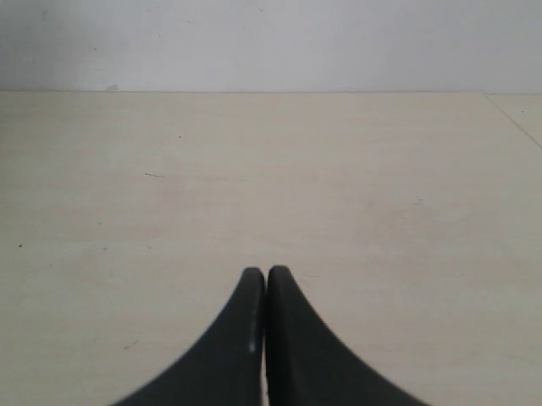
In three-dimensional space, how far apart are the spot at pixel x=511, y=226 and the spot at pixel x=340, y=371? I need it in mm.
Roughly 407 millimetres
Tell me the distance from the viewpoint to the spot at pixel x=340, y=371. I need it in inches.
Roughly 2.7 inches
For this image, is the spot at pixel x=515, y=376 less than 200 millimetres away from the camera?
No
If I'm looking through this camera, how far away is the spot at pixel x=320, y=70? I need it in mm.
Roughly 652 millimetres
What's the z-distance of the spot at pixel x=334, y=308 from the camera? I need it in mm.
Roughly 326 millimetres
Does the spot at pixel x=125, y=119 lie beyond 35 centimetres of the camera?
Yes
